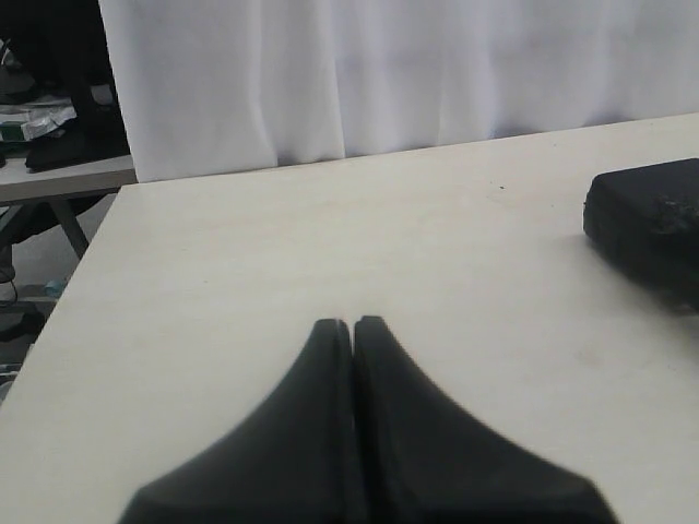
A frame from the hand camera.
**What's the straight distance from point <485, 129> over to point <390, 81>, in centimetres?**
14.5 cm

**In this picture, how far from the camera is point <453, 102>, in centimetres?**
68.2 cm

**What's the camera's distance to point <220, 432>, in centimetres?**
34.3 cm

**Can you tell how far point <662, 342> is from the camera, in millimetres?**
375 mm

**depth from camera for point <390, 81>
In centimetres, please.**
65.8 cm

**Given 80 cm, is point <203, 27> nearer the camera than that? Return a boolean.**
True

